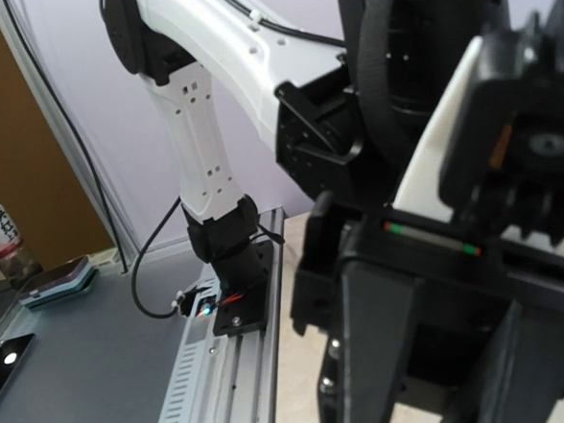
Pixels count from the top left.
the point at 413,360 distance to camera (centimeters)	15.5
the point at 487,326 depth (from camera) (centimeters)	12.9
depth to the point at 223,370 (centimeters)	53.7
